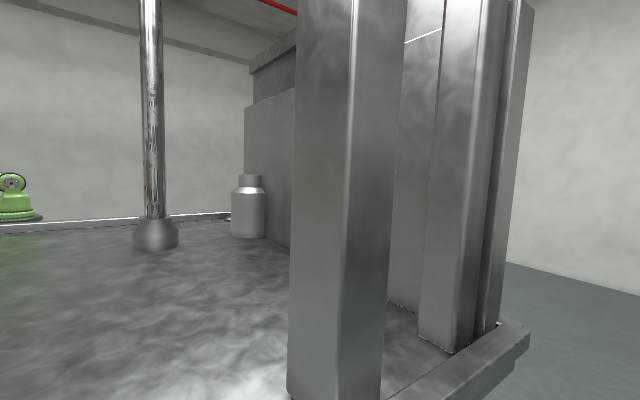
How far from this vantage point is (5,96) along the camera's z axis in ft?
12.81

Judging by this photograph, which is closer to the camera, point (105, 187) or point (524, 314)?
point (524, 314)

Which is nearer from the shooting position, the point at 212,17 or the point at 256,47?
the point at 212,17

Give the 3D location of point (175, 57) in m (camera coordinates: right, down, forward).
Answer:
(-2.580, -2.544, 5.031)

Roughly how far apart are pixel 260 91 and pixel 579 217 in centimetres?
397.0

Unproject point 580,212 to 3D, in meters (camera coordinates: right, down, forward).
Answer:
(3.056, 0.147, 3.305)

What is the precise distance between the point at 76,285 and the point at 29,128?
16.913 ft

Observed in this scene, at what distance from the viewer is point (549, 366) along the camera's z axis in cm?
178.7

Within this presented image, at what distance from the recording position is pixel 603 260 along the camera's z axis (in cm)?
316.1

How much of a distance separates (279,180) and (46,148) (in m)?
5.10

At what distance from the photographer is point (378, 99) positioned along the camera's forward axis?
10.44 inches

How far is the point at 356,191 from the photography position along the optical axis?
262 mm

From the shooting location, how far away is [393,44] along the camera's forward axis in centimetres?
26.9

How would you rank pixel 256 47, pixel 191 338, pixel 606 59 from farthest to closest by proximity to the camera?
pixel 256 47
pixel 606 59
pixel 191 338

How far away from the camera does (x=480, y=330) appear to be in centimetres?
46.8

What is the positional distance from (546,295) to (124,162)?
20.154 feet

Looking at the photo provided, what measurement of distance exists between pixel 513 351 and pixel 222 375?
1.410 ft

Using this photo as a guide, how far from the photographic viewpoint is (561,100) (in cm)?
341.3

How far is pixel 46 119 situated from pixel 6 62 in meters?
0.80

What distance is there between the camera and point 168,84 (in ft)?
16.45

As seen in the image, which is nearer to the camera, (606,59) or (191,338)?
(191,338)

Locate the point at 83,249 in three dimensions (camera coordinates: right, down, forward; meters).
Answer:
(-0.755, 0.158, 0.899)

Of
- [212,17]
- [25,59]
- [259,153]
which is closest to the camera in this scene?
[259,153]
